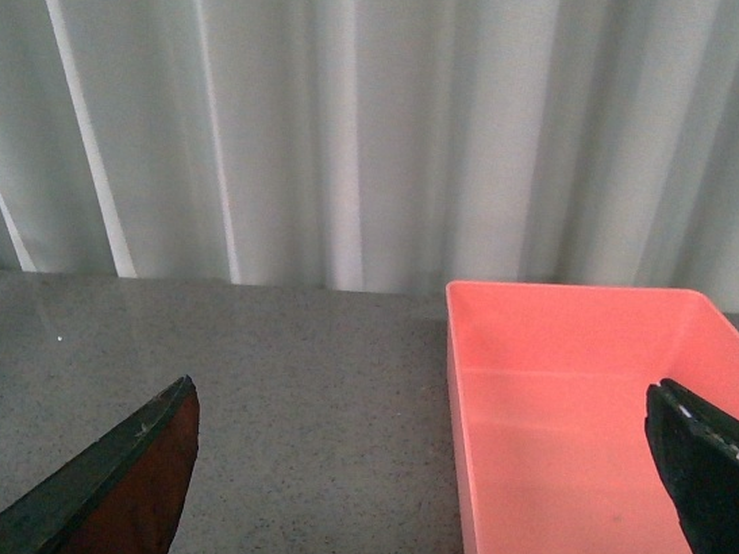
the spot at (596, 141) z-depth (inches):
24.2
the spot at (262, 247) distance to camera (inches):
27.5
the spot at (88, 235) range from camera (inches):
28.9
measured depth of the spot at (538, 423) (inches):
19.2
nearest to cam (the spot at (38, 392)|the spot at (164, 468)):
spot at (164, 468)
